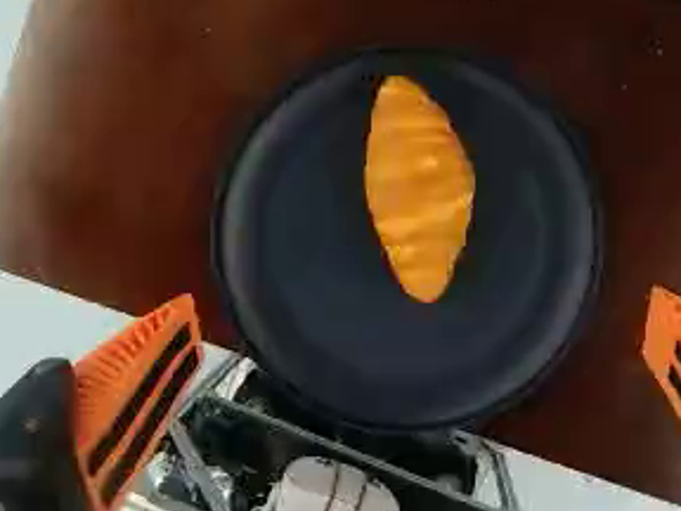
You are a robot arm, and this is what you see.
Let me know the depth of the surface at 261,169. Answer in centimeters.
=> ~38.2 centimeters
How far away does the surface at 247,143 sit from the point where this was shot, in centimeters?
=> ~37.7 centimeters
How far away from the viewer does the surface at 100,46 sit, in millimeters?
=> ~398 millimeters
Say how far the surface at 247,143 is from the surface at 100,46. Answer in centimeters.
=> ~12.5 centimeters
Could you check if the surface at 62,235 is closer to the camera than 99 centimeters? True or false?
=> true
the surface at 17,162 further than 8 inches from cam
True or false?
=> true
